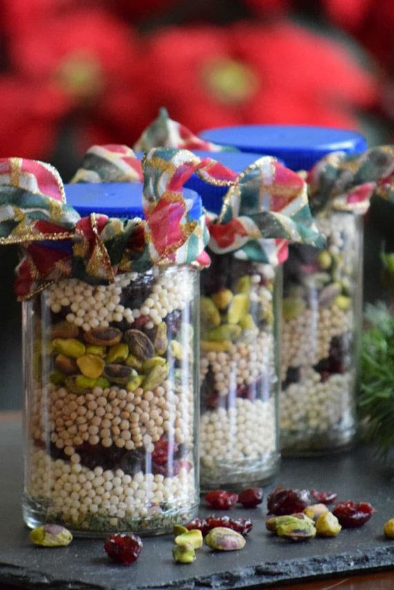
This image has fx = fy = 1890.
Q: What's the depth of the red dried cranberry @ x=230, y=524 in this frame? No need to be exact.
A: Somewhere near 685 mm.
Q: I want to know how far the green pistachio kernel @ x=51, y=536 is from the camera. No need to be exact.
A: It's 669 mm away.
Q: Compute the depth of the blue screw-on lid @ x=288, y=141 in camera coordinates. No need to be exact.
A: Around 793 mm.
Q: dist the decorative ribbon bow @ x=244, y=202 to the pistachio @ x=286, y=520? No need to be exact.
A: Looks like 123 mm.
